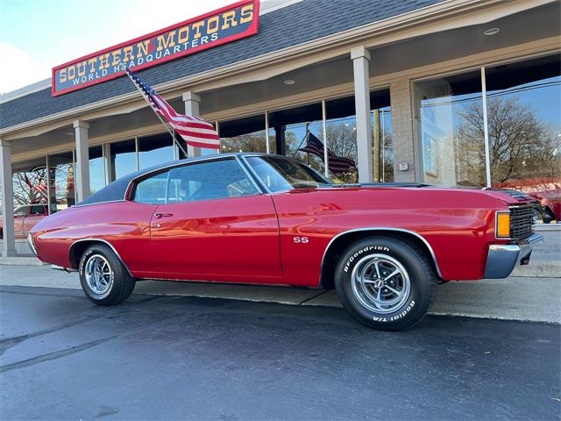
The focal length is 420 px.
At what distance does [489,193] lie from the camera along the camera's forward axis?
310cm

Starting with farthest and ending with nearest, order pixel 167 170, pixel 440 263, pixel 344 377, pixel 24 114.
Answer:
pixel 24 114 > pixel 167 170 > pixel 440 263 > pixel 344 377

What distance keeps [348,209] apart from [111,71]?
8.43 m

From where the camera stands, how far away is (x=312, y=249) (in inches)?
137

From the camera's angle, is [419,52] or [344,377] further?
[419,52]

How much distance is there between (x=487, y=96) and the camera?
8.00 metres

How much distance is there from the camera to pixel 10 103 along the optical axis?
1218 centimetres

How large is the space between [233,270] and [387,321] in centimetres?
148

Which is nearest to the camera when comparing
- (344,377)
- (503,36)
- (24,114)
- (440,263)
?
(344,377)

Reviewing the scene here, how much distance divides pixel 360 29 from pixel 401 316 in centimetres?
457

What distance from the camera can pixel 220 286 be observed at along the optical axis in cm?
557

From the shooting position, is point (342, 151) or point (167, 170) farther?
point (342, 151)

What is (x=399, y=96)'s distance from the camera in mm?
8227

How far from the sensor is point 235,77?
764cm

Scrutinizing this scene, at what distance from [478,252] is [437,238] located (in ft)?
0.94

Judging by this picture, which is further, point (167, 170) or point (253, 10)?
point (253, 10)

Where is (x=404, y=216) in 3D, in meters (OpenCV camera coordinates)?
(0.95, 0.04, 3.18)

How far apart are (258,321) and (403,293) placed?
1370 millimetres

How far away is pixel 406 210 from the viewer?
3.19m

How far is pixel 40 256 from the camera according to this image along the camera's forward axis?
5.34 meters

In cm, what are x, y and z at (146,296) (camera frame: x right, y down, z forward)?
(-169, 109, 527)

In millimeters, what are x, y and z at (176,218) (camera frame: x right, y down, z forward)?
(-1055, 85, 4230)

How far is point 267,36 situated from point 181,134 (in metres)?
2.34
